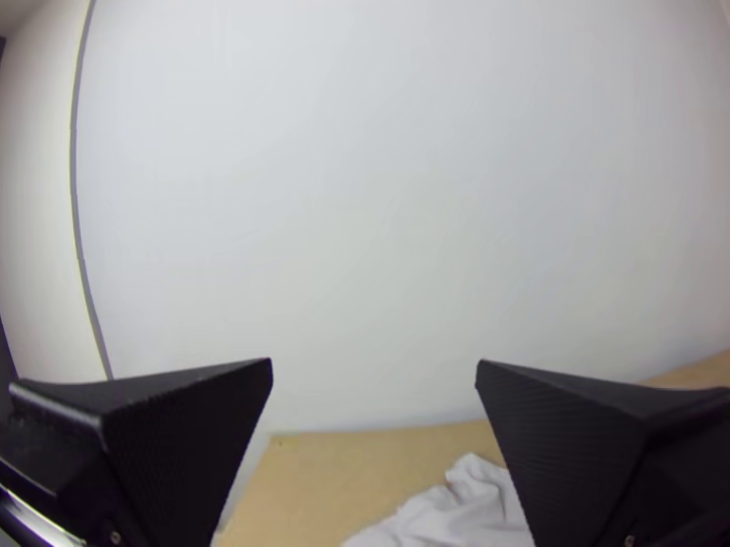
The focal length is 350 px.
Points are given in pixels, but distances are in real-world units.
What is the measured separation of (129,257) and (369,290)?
0.464 m

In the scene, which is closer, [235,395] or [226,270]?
[235,395]

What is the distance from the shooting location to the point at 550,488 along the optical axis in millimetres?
60

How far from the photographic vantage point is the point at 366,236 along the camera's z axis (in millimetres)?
544

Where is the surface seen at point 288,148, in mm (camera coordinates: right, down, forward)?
(-121, -197, 518)

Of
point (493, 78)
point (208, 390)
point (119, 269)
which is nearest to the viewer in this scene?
point (208, 390)

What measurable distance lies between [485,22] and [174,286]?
719mm

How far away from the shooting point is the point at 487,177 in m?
0.520

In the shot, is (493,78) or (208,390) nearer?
(208,390)

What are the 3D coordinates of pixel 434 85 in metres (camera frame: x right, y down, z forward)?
(0.108, -0.299, 0.491)

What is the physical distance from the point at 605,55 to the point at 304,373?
0.839m

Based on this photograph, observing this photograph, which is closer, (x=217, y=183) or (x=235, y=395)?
(x=235, y=395)

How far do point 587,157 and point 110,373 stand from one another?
1072 mm

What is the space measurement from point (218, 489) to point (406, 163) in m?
0.513

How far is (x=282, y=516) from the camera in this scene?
0.393m

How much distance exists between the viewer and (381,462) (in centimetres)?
50.4

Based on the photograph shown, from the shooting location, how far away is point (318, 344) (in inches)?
22.87

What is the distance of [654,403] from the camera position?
0.043m

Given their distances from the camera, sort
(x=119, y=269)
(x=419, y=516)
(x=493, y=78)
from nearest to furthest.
1. (x=419, y=516)
2. (x=493, y=78)
3. (x=119, y=269)

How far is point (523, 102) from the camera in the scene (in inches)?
19.34

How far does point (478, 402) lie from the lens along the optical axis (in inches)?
23.40

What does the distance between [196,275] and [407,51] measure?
518mm

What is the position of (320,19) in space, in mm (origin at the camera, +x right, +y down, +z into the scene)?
(-77, -426, 471)
